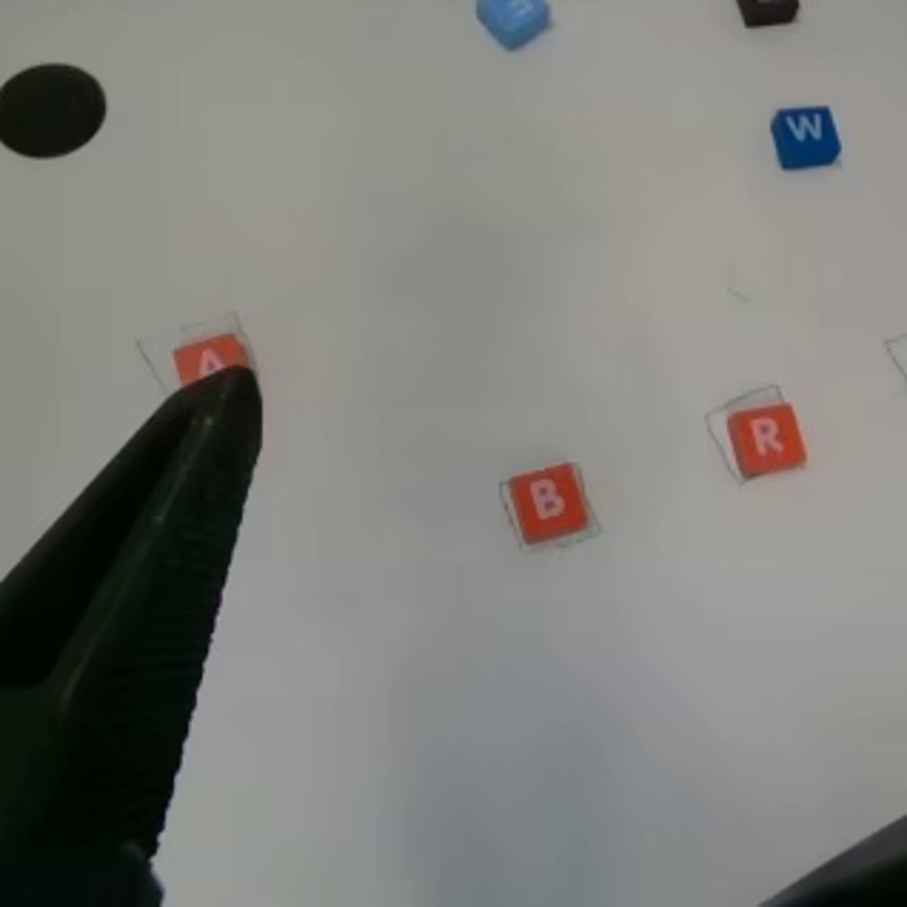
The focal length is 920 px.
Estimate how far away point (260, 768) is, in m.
0.395
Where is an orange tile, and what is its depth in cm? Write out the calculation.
Location: (549, 492)
Edges: (514, 514), (583, 495)
Size in pixels = sqrt((583 - 514)^2 + (514 - 495)^2) = 72 px
True size: about 3.3 cm
Distance from the camera = focal length * true size / size in pixels = 920 * 3.3 / 72 = 42.2 cm
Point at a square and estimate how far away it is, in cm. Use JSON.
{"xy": [808, 141], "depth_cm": 49.6}
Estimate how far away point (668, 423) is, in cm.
45.8
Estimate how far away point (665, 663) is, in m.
0.423
